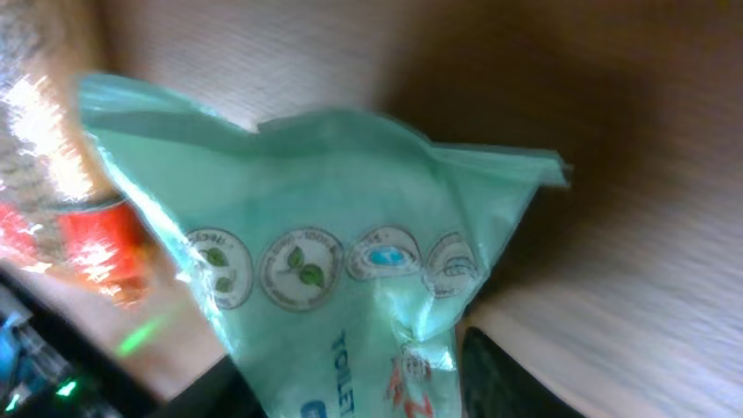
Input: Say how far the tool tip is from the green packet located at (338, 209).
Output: 4.4 cm
